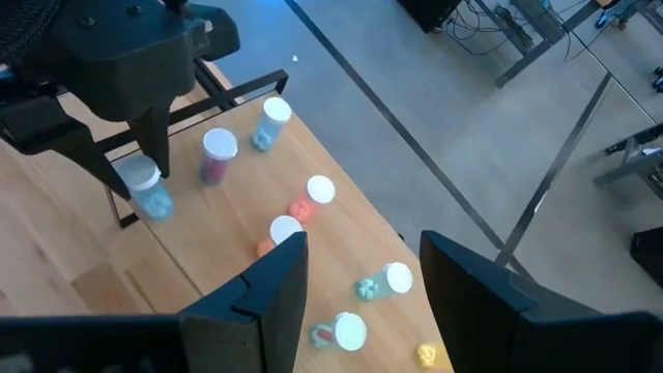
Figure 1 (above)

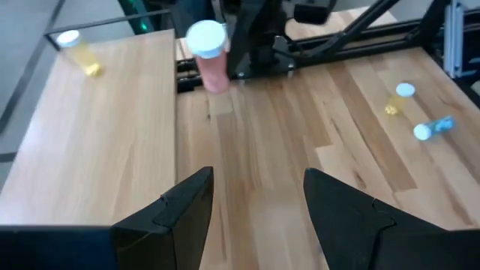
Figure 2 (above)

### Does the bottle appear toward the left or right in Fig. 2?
left

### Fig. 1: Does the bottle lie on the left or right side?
left

